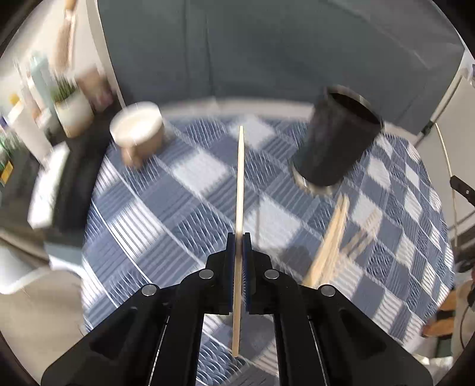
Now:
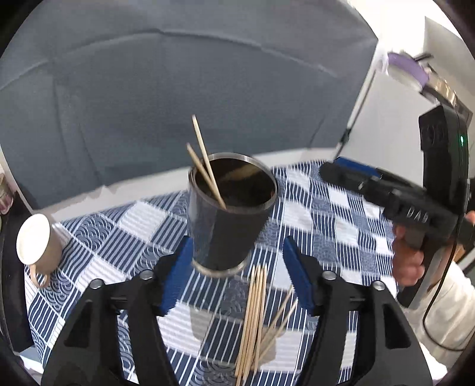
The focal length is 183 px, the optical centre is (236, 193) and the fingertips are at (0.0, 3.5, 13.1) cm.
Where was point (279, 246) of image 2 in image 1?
[361, 188]
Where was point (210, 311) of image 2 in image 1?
[298, 217]
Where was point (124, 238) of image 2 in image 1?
[231, 144]
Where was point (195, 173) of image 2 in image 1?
[327, 92]
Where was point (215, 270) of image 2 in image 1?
[311, 183]
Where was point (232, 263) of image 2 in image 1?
[327, 181]
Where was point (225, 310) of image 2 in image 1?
[310, 221]
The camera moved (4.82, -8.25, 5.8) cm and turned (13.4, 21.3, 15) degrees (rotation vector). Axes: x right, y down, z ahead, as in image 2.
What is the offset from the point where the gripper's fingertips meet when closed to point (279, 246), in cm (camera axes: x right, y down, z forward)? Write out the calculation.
Same point in image 1: (361, 188)
Lens distortion: too large to triangulate
Estimated depth ≈ 34.3 cm
Right of the camera ≈ 8.5 cm
Down from the camera ≈ 10.4 cm
Offset = (right, down, depth) - fingertips = (8.5, 10.4, 34.3) - (0.0, 3.5, 13.1) = (8.5, 6.9, 21.2) cm
Between the fingers? no
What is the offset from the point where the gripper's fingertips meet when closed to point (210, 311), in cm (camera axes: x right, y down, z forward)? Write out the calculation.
Same point in image 1: (298, 217)
Lens distortion: too large to triangulate
Estimated depth ≈ 23.1 cm
Right of the camera ≈ -3.8 cm
Down from the camera ≈ 17.6 cm
Offset = (right, down, depth) - fingertips = (-3.8, 17.6, 23.1) - (0.0, 3.5, 13.1) = (-3.8, 14.1, 10.0) cm
Between the fingers? no
